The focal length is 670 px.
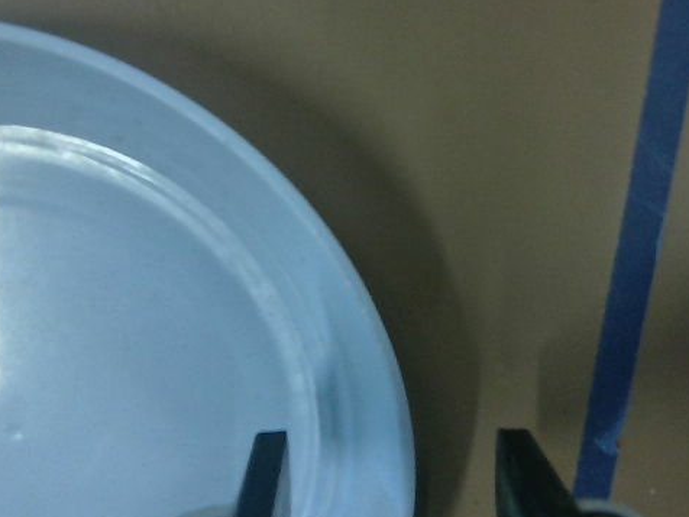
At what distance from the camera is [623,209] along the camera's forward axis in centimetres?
15.9

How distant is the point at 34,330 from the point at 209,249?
1.93 inches

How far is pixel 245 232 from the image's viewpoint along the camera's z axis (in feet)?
0.50

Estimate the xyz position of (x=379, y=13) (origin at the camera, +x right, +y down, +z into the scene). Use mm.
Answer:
(8, -55, 148)

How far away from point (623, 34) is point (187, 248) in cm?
11.0

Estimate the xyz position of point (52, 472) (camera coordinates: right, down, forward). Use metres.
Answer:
(-0.075, 0.055, 0.175)

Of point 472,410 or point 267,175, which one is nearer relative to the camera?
point 267,175

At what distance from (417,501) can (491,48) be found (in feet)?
0.38

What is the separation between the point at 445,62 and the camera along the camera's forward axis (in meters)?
0.15

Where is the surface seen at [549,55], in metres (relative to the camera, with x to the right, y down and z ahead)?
(0.046, -0.046, 0.150)

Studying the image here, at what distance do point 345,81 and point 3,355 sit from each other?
10.7cm

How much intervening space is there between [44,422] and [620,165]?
0.15 m

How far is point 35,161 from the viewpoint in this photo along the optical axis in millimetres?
152

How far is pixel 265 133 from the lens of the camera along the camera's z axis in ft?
0.51

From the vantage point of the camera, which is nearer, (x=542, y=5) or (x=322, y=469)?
(x=542, y=5)

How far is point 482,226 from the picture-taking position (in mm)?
160

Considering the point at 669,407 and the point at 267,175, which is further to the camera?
the point at 669,407

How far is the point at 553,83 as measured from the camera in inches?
5.95

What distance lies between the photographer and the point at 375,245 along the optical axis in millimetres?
162

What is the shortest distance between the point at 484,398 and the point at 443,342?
0.73 inches

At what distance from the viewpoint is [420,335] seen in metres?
0.17
